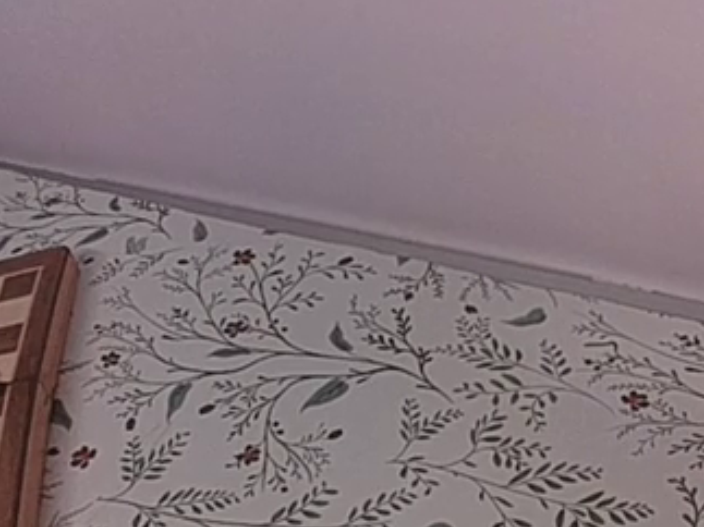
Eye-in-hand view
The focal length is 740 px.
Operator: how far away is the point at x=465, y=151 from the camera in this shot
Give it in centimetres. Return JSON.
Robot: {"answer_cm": 48.6}
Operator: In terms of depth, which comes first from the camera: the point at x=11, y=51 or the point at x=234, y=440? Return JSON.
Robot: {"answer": "point at x=234, y=440"}
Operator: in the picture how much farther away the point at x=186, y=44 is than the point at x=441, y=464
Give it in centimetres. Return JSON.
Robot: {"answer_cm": 16.1}
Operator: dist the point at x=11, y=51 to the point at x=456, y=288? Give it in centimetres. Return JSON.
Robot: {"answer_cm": 48.9}
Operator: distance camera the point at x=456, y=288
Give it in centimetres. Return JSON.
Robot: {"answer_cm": 48.9}
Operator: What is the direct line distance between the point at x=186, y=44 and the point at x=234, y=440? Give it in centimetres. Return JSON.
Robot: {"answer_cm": 30.1}
